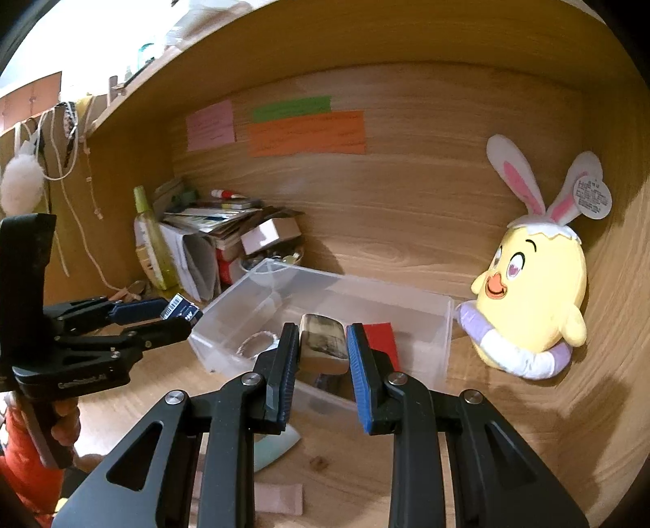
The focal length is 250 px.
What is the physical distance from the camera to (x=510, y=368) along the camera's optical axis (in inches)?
6.63

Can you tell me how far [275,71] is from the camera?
26.3cm

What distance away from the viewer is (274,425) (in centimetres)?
6.5

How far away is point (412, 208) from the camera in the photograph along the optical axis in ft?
1.08

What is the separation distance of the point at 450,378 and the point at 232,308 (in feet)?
0.92

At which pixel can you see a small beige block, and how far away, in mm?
[323, 350], 118 mm

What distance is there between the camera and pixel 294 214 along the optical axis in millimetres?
412

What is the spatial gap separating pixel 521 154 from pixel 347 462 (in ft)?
1.23

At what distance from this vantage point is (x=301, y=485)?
161 millimetres

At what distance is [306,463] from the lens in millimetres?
182

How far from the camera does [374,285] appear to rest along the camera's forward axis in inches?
11.53

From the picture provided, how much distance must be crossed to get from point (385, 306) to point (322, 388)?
12.9cm

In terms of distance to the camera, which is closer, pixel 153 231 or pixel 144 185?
pixel 153 231

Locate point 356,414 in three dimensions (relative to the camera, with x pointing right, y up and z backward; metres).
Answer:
(0.027, -0.109, -0.167)

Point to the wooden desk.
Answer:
(535, 420)

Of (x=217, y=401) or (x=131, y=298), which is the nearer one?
(x=217, y=401)

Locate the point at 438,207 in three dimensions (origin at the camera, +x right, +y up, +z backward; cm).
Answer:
(16.2, 8.7, -31.2)

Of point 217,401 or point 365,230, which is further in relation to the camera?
point 365,230

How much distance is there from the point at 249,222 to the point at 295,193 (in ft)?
0.30
